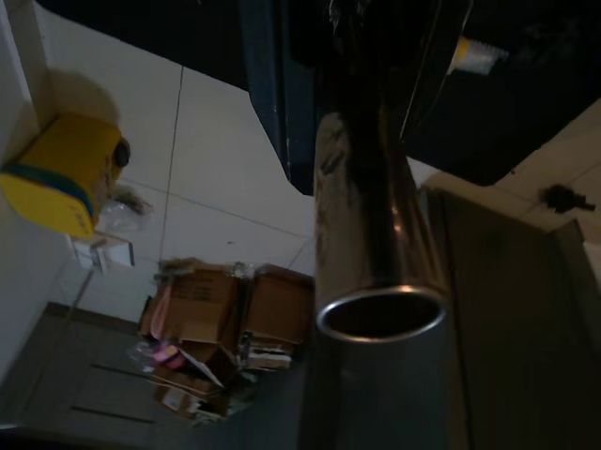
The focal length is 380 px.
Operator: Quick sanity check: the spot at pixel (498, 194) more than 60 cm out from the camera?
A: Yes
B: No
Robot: A
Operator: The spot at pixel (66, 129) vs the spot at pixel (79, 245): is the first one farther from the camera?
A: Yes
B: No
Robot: B
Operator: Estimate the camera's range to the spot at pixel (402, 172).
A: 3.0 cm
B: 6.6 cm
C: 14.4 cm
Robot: B
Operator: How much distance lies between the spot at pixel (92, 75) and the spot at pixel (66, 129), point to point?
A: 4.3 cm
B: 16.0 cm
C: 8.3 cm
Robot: B
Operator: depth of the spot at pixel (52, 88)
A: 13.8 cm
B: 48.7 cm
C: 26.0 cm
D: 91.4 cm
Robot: D
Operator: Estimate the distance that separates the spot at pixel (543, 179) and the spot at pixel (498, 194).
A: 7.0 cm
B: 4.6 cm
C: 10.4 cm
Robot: C
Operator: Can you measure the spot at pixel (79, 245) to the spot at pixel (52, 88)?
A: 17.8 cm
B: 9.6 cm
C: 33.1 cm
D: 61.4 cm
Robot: D
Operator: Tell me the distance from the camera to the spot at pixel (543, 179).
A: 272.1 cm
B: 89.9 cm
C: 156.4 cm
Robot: B
